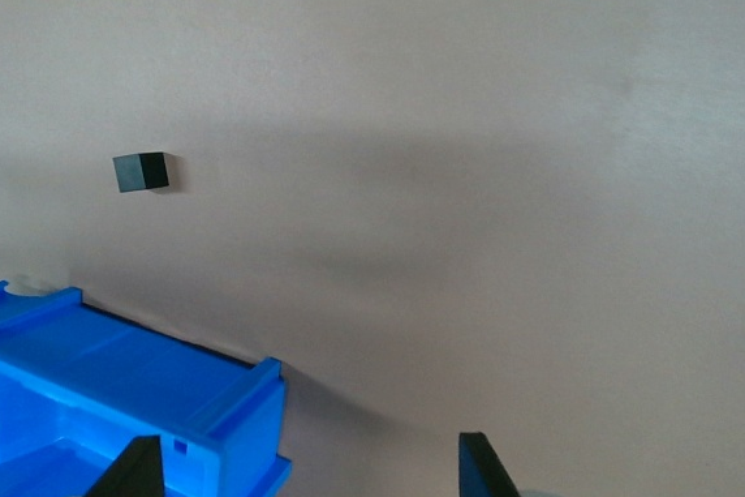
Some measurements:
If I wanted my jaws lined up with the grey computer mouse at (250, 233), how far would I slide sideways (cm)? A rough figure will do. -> grey computer mouse not found
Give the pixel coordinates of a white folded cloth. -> not found
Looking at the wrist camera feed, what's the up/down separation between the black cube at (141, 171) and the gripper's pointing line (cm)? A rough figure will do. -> up: 11 cm
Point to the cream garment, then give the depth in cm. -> can't see any cream garment
